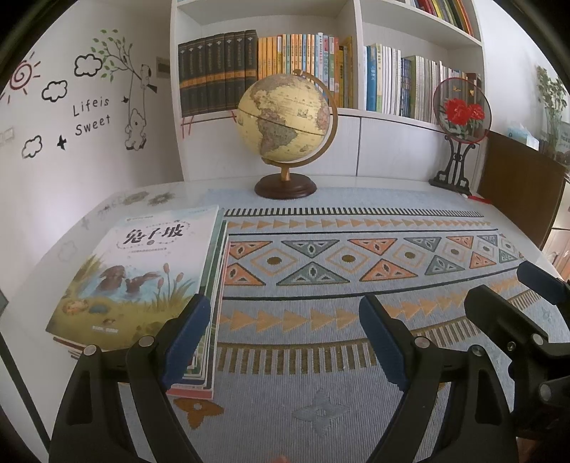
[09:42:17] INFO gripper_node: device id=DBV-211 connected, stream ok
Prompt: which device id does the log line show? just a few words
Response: DBV-211

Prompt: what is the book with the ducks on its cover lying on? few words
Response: the table, partly on the patterned mat

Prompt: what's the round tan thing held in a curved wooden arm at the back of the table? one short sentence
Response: It's a globe on a wooden stand.

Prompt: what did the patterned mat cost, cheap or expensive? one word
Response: unknown

Prompt: Guess how far the patterned woven mat at 321,271 is from the lens. Report lengths in cm. Answer in JSON.
Response: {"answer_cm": 27.1}

